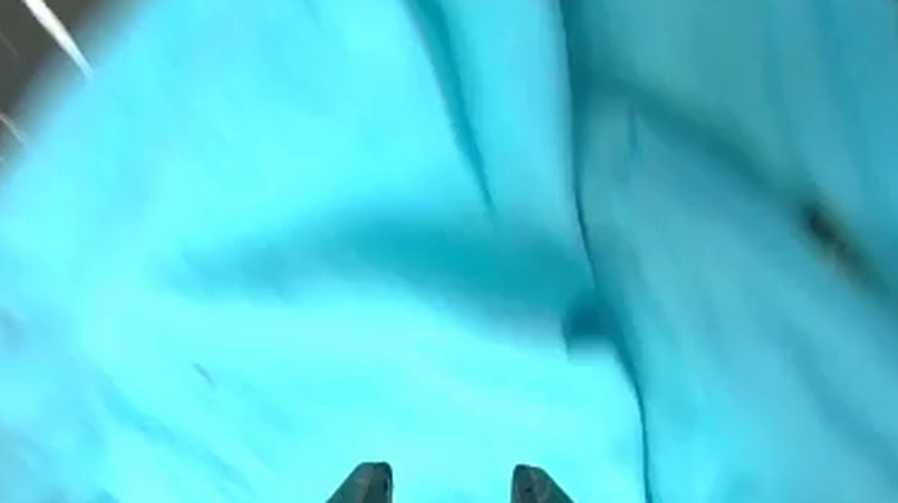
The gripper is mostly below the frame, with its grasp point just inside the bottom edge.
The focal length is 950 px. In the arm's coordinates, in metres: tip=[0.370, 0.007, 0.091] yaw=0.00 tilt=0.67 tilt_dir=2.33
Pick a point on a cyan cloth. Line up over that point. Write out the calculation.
Cyan cloth: pixel (405, 210)
Going straight down, the gripper lands at: (591, 355)
Error right in the picture ≈ -0.041 m
Error up in the picture ≈ 0.028 m
Picture right, in the arm's axes = (cos(yaw), sin(yaw)) = (cos(0.00), sin(0.00)) = (1.000, 0.000)
Picture up, in the arm's axes = (-sin(yaw), cos(yaw)) = (0.000, 1.000)
Move = error right * picture right + error up * picture up = -0.041 * (1.000, 0.000) + 0.028 * (0.000, 1.000) = (-0.041, 0.028) m
New position = tip + move = (0.370, 0.007) + (-0.041, 0.028) = (0.329, 0.035) m
Distance to move = sqrt((-0.041)^2 + 0.028^2) = 0.050 m
Lined up to begin with (within 0.02 m)? 0.050 >= 0.02, so no
